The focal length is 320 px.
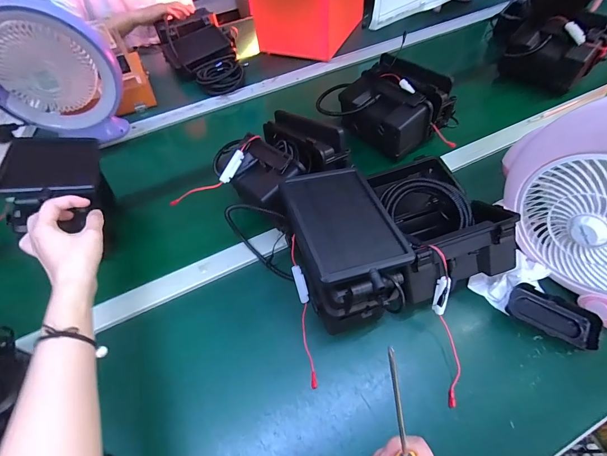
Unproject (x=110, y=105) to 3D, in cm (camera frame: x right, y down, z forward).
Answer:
(-40.6, -25.7, 68.3)

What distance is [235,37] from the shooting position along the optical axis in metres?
0.891

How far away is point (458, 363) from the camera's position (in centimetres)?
42.1

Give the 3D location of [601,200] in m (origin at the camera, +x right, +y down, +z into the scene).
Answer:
(0.343, -0.032, 0.374)

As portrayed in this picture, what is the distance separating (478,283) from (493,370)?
0.119 m

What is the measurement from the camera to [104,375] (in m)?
0.442

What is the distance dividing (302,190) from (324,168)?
7.8 centimetres

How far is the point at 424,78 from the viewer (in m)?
0.608

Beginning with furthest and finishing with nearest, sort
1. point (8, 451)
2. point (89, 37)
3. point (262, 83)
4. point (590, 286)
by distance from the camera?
point (262, 83)
point (89, 37)
point (590, 286)
point (8, 451)

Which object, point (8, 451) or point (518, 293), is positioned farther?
point (518, 293)

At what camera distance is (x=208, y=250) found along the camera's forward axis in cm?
72.6

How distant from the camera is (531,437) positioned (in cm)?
38.9

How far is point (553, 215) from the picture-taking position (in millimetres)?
433

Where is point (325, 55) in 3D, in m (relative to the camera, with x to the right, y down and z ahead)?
(0.057, -0.452, 0.850)

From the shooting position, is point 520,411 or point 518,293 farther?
point 518,293

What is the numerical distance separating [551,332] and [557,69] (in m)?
0.582

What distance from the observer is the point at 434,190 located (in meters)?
0.476

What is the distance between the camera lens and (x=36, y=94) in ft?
2.105

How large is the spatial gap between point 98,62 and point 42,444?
64.6 centimetres

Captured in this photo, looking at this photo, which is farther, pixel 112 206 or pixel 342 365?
pixel 112 206

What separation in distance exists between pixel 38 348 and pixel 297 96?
925 millimetres

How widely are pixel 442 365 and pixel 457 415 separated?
0.057 m

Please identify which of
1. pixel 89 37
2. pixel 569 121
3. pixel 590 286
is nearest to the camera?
pixel 569 121
